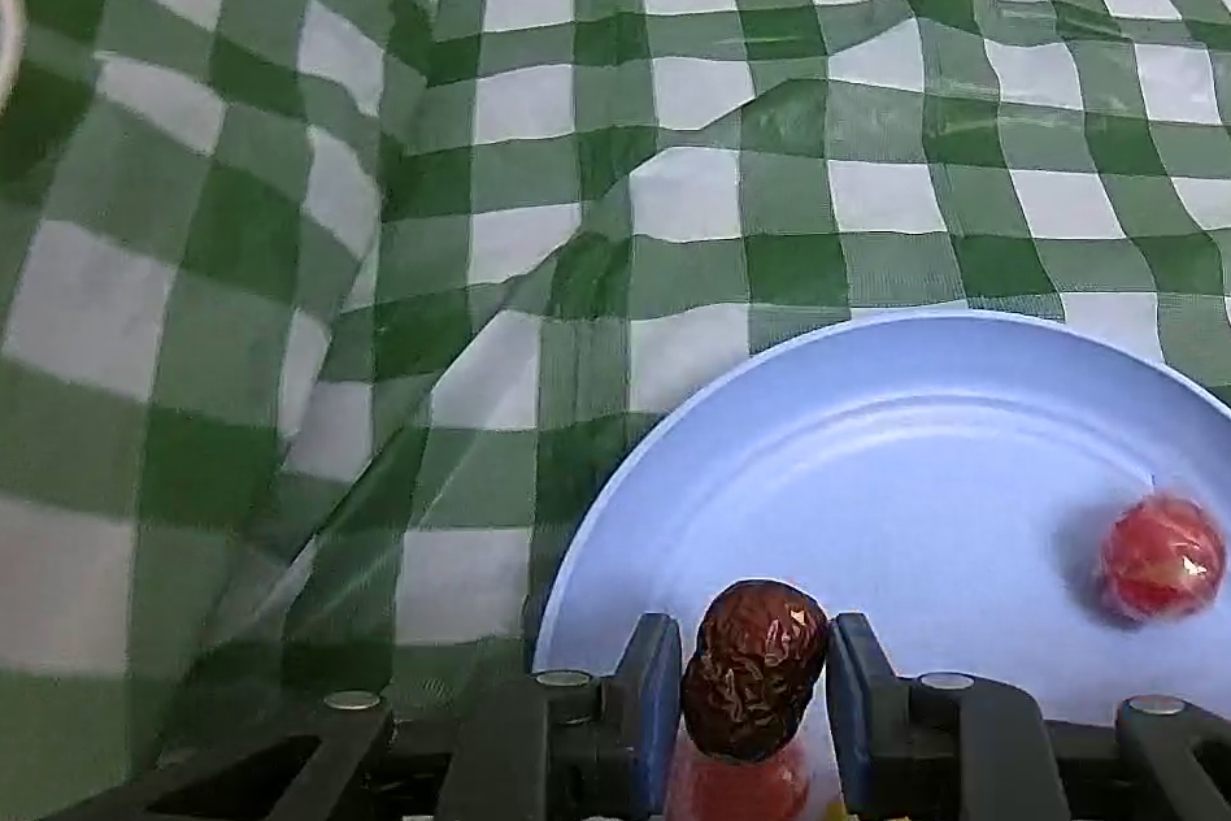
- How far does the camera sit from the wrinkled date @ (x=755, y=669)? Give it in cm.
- 13.5 cm
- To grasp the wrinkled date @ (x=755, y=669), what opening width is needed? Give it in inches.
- 0.7 in
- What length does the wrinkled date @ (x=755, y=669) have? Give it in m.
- 0.028 m
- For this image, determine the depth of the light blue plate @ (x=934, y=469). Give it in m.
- 0.235 m
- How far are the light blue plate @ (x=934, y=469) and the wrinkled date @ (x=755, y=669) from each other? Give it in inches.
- 4.4 in
